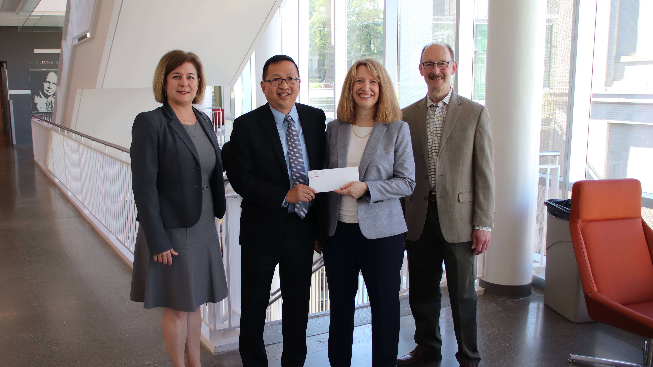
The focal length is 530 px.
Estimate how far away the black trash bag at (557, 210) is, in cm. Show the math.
Edge pixels: (543, 204), (570, 204)
True size ~ 20.1 cm
Apparent size = 570 - 543 = 27 px
Distance = focal length * true size / apparent size = 530 * 20.1 / 27 = 394.6 cm
